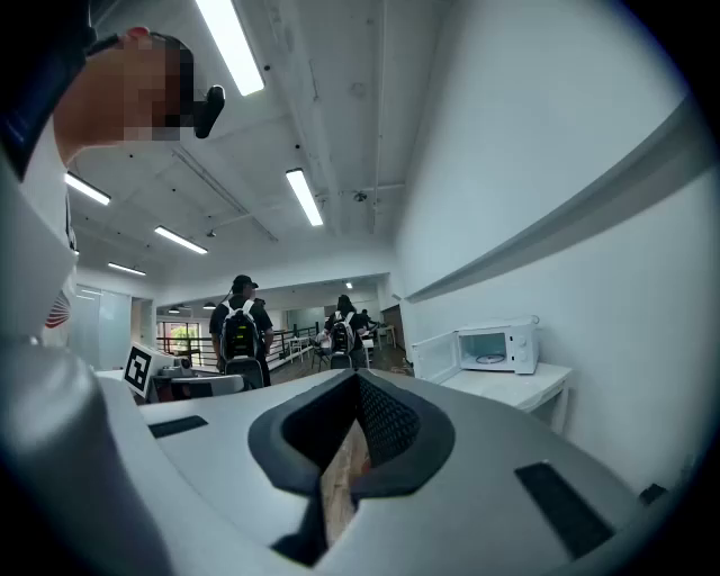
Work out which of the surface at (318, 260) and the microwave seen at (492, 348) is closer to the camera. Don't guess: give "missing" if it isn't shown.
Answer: The microwave seen at (492, 348).
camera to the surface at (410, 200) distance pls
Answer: 234 centimeters.
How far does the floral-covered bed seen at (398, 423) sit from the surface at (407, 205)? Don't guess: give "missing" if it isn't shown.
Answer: missing
